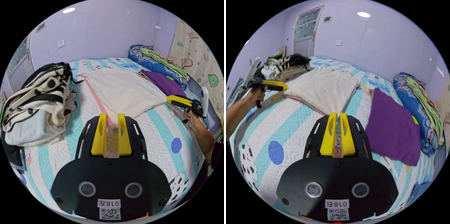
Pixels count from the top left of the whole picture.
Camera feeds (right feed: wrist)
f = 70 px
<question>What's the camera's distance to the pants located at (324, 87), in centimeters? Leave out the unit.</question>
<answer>28.8</answer>
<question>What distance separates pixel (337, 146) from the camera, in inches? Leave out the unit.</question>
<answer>6.8</answer>
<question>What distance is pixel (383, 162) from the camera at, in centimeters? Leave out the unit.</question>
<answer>15.5</answer>
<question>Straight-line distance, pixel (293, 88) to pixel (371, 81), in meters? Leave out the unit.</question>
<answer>0.668</answer>
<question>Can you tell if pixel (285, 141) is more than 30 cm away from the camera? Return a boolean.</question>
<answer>False</answer>
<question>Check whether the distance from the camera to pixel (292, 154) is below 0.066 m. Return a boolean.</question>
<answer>False</answer>
